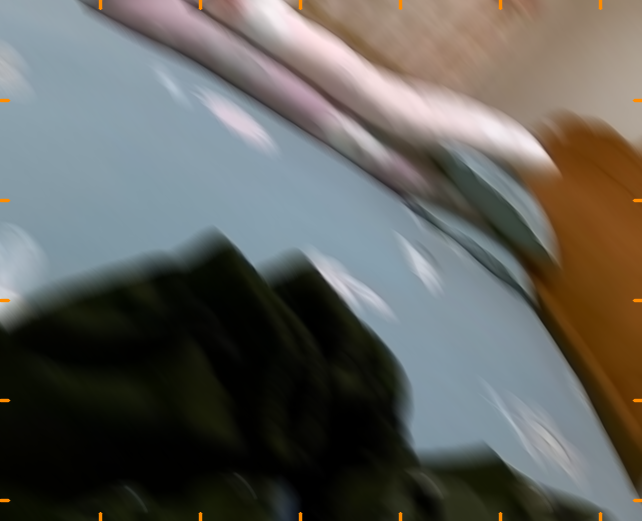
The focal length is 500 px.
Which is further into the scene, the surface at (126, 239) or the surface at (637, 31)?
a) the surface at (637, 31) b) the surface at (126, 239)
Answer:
a
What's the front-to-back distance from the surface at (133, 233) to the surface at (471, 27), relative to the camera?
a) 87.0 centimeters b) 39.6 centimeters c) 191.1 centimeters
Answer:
c
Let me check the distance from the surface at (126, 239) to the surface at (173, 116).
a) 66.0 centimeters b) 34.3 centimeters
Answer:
b
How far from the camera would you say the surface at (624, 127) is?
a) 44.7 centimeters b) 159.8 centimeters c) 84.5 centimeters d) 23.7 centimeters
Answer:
b
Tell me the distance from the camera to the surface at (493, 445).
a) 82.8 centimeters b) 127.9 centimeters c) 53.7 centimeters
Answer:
c
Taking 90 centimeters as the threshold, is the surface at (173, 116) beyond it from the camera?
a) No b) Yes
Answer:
a
